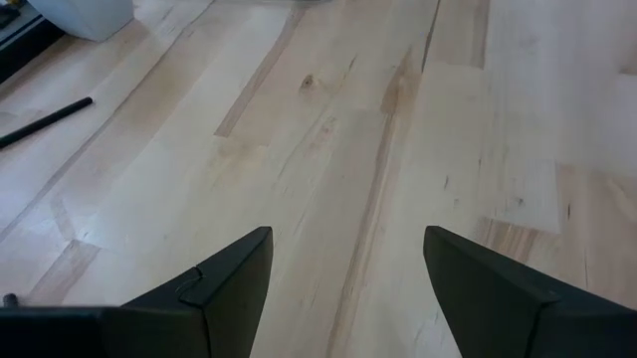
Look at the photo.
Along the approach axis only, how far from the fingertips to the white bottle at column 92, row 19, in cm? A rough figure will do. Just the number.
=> 23
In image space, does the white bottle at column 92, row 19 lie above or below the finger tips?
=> above
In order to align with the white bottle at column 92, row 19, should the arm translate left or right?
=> left
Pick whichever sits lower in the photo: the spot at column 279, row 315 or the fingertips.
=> the spot at column 279, row 315
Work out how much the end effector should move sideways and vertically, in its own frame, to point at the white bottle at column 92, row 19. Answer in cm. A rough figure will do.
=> 22 to the left; 10 up
